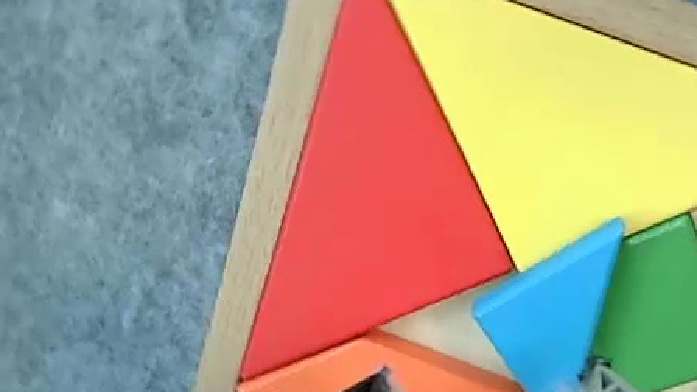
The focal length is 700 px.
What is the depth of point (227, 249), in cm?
15.8
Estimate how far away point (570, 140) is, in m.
0.13
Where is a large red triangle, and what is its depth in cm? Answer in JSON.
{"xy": [378, 195], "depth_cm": 14.1}
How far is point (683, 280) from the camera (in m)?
0.14
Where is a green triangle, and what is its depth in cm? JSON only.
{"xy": [666, 305], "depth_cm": 14.0}
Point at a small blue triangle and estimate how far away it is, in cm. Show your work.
Location: (557, 319)
Edge pixels: (479, 297), (596, 329)
Apparent span = √((596 - 479)² + (329 - 297)²) = 121 px
Real span ≈ 2.4 cm
Depth = focal length × real span / apparent span = 700 × 2.4 / 121 = 13.9 cm
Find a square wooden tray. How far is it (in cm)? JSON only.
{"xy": [265, 195], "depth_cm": 14.5}
